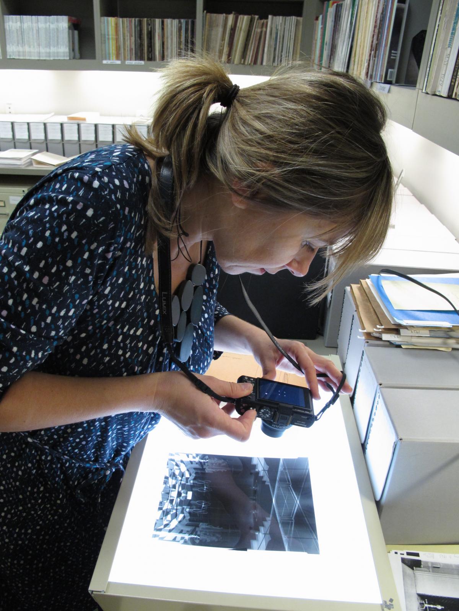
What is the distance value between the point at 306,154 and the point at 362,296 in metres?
0.62

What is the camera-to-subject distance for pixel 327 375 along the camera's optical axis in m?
1.03

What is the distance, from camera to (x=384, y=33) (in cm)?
169

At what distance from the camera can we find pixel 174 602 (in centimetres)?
70

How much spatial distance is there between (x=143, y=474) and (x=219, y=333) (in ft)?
1.20

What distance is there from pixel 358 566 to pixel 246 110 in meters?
0.75

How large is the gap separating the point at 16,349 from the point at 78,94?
338 centimetres

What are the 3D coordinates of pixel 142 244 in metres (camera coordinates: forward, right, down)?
(0.70, -0.13, -0.09)

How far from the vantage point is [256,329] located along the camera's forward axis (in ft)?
3.60

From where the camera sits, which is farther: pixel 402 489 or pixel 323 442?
pixel 323 442

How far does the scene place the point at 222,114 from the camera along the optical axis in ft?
2.39

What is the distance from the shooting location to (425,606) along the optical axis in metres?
0.74

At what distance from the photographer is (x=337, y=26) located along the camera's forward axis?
7.44 ft

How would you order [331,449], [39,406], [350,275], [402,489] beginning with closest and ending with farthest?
[39,406] → [402,489] → [331,449] → [350,275]

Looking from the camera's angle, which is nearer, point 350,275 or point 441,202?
point 350,275

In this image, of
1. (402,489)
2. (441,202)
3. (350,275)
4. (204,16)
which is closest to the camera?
(402,489)

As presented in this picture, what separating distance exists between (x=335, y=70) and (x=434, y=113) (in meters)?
0.53

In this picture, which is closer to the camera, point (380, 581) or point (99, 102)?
point (380, 581)

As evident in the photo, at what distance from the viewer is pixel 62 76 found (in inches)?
132

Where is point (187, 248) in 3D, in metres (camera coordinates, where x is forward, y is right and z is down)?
(0.86, -0.08, -0.11)

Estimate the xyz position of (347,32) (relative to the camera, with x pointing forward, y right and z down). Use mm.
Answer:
(2047, 524, -1212)

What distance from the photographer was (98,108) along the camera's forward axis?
11.3ft

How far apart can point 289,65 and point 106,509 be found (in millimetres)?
880
